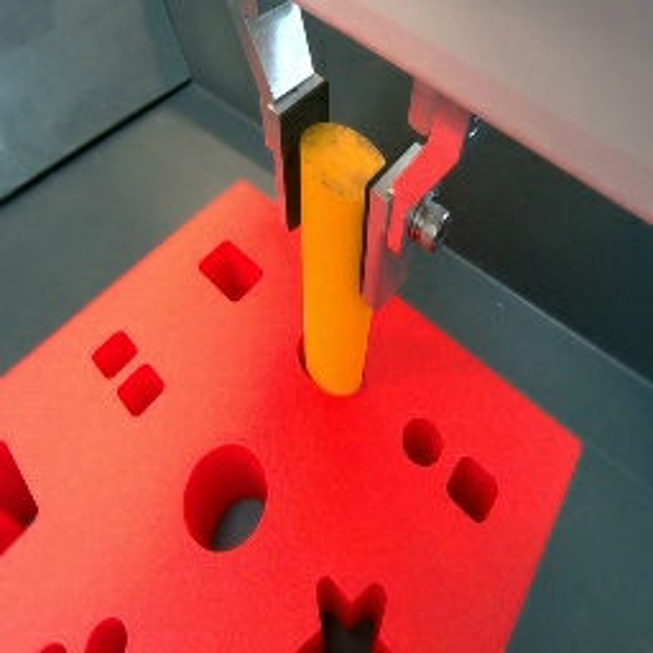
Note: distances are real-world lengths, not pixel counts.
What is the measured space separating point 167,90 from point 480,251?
338 millimetres

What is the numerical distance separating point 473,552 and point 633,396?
0.536 feet

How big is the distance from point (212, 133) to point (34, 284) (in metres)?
0.18

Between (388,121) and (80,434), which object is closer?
(80,434)

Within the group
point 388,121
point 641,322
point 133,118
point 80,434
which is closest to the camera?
point 80,434

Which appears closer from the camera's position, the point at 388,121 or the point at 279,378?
the point at 279,378

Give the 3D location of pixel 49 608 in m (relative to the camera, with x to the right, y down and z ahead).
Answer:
(-0.101, 0.079, 0.148)

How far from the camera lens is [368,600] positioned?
0.16 meters

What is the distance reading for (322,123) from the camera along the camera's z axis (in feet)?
0.45

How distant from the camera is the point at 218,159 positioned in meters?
0.36

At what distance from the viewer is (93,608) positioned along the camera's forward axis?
5.81 inches

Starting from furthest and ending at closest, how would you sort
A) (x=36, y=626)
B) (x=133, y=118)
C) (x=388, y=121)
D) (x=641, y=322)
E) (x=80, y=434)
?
(x=133, y=118) > (x=388, y=121) > (x=641, y=322) > (x=80, y=434) > (x=36, y=626)

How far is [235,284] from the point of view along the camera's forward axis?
259 mm

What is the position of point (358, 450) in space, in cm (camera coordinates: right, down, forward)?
(1.7, 4.1, 17.8)

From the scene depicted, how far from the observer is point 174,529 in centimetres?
16.2

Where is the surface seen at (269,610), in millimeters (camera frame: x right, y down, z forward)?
(-19, 80, 147)

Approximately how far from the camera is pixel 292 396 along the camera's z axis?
191 millimetres

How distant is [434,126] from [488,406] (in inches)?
4.76

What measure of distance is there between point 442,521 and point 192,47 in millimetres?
419

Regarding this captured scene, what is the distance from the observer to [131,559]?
15.6cm

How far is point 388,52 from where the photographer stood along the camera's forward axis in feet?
0.27

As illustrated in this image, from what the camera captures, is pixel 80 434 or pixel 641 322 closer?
pixel 80 434

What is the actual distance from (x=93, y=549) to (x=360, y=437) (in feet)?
0.38
